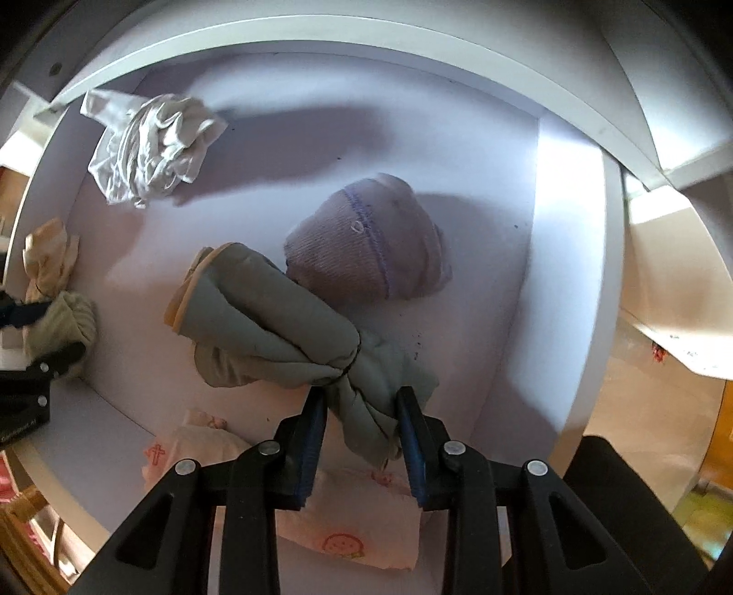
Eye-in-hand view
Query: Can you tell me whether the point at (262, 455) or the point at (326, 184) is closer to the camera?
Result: The point at (262, 455) is closer to the camera.
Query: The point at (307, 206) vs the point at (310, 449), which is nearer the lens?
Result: The nearer one is the point at (310, 449).
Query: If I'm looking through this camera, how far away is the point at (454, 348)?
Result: Depth: 0.182 m.
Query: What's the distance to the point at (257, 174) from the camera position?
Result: 0.182 m or so.
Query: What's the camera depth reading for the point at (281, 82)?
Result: 0.180 m from the camera.
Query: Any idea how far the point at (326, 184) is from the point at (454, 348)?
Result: approx 0.142 m
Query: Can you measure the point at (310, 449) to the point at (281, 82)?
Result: Approximately 0.277 m.
